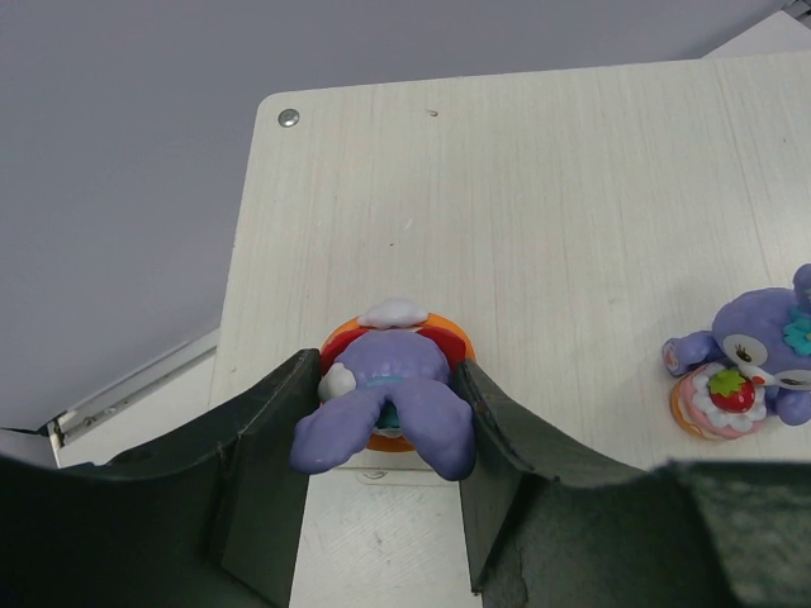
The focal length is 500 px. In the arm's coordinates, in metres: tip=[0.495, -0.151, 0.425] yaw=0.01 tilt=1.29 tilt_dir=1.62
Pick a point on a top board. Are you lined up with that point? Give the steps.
Top board: pixel (507, 190)
Spot straight below the gripper: (386, 366)
Error right in the picture ≈ 0.045 m
Error up in the picture ≈ 0.101 m
Picture right, in the arm's axes = (cos(yaw), sin(yaw)) = (cos(0.01), sin(0.01)) = (1.000, 0.010)
Picture up, in the arm's axes = (-sin(yaw), cos(yaw)) = (-0.010, 1.000)
Move = error right * picture right + error up * picture up = 0.045 * (1.000, 0.010) + 0.101 * (-0.010, 1.000) = (0.044, 0.101) m
Goal = tip + move = (0.495, -0.151) + (0.044, 0.101) = (0.539, -0.050) m
Length of the move = sqrt(0.044^2 + 0.101^2) = 0.110 m
Lined up (within 0.02 m)? 0.110 >= 0.02, so no
